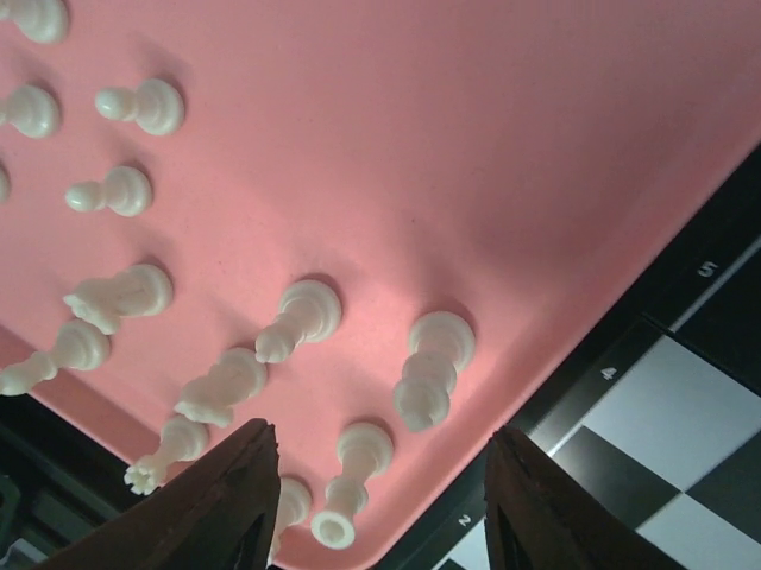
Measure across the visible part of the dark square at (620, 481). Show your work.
True size: about 3.1 cm
Edge pixels: (568, 439), (656, 511)
Size in the image = sqrt((656 - 568)^2 + (511 - 439)^2) = 114 px
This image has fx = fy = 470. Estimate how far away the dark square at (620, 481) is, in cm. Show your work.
Depth = focal length * true size / size in the image = 470 * 3.1 / 114 = 12.8 cm
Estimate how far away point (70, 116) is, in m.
0.15
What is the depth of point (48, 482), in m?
0.21
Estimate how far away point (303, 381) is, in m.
0.15
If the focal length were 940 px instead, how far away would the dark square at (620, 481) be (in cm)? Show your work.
Depth = focal length * true size / size in the image = 940 * 3.1 / 114 = 25.6 cm
